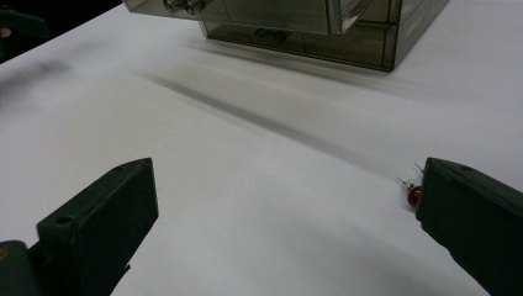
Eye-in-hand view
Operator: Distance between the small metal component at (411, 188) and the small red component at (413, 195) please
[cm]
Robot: 0.4 cm.
